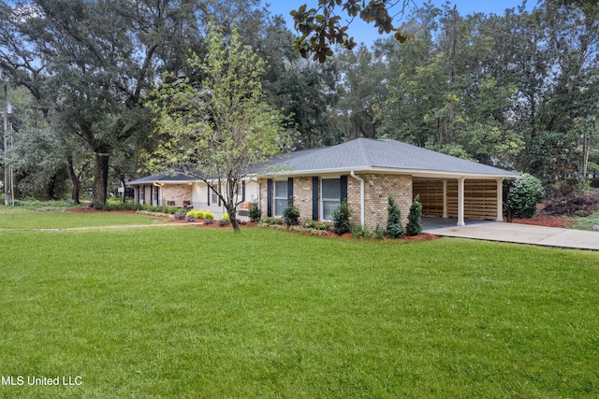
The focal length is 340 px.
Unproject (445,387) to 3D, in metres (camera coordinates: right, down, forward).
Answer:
(1.14, 1.47, 2.68)

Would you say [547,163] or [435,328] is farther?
[547,163]

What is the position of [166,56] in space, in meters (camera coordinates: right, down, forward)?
(-8.02, -8.61, 20.59)

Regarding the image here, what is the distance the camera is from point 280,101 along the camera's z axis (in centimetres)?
2120

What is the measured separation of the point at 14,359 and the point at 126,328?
953 millimetres

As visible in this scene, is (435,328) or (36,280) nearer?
(435,328)

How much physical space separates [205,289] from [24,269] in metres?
3.86

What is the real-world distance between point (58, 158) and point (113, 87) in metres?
7.36

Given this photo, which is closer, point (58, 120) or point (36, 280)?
point (36, 280)

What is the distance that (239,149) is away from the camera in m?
11.1

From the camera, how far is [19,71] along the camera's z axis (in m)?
22.0

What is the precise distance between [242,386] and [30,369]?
187 cm

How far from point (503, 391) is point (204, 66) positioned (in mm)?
11200

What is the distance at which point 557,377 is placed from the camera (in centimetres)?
281

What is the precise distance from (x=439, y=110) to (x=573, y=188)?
8234 millimetres

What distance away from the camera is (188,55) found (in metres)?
19.4

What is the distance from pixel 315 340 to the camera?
11.4 ft

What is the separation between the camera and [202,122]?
11.4 metres

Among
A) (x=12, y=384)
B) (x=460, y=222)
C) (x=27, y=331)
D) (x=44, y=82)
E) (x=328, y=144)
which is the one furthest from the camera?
(x=328, y=144)

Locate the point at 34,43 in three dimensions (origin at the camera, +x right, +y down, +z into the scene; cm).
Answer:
(-1636, -964, 2112)

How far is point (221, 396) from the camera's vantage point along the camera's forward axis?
2.59 m

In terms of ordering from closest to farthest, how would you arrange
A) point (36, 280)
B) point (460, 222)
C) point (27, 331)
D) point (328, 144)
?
point (27, 331)
point (36, 280)
point (460, 222)
point (328, 144)

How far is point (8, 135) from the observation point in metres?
24.5
